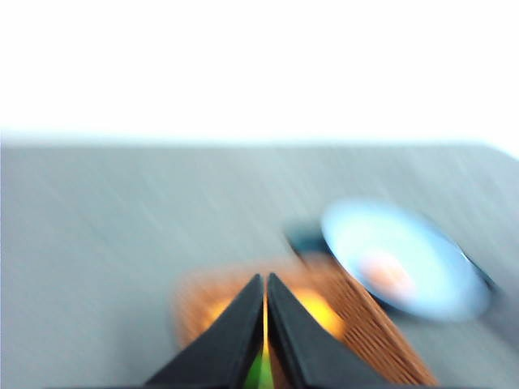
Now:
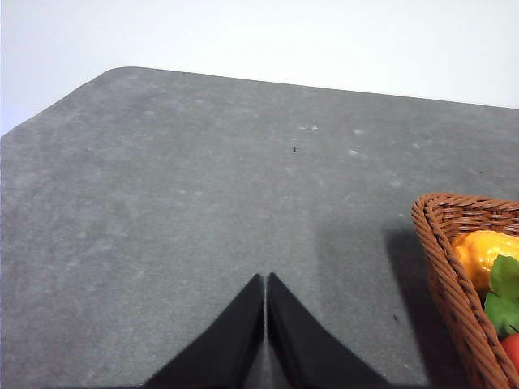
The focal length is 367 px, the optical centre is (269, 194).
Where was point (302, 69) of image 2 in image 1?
[101, 120]
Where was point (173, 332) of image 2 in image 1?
out of view
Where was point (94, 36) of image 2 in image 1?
out of view
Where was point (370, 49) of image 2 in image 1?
[164, 99]
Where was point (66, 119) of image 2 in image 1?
out of view
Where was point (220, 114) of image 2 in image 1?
[6, 192]
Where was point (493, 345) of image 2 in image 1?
out of view
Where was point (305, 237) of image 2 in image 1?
[97, 332]
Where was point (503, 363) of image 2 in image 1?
out of view
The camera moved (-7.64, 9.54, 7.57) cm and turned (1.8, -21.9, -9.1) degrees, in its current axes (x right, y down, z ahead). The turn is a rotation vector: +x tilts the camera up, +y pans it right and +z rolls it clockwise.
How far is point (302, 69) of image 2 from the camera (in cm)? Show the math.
In image 1: (101, 120)
Lens distortion: small
Without the rotation = (101, 120) rotated by (-1.8, 21.9, 9.1) degrees = (263, 125)
Parallax in y = 125 - 69 = 56 px
Pixels from centre = 125 - 194 = -69 px
Depth = (focal length * move down - pixels from centre * move ahead) / parallax = (367 * 9.54 - (-69) * 7.57) / 56 = (3501.18 - (-522.33)) / 56 = 4023.51 / 56 = 71.8 cm
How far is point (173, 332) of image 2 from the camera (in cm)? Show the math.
In image 1: out of view, so can't triangulate
Depth by eye: about 24.4 cm
